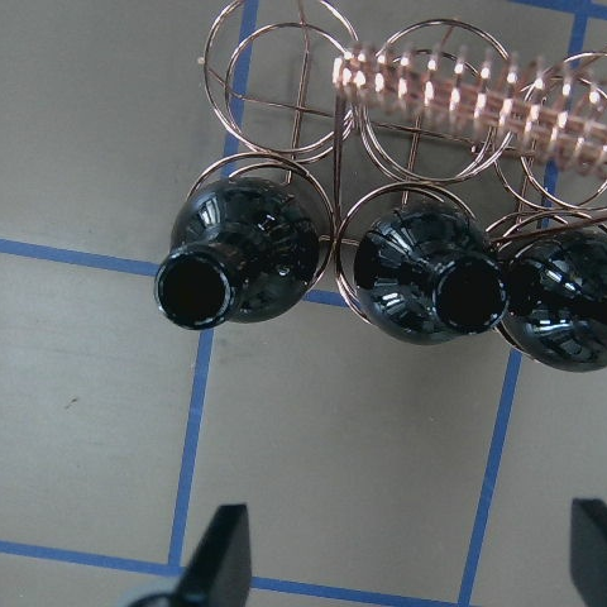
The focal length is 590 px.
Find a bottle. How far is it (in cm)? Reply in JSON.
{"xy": [240, 264], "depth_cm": 19.7}
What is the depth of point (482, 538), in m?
0.479
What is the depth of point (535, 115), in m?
0.121
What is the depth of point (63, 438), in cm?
45.6
